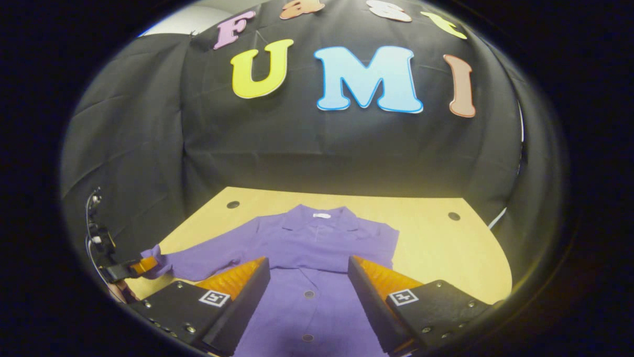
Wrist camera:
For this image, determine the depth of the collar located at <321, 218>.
about 51.0 cm
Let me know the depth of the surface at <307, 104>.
about 55.4 cm
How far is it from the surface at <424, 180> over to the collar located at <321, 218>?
about 43.8 cm
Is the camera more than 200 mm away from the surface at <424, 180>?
yes
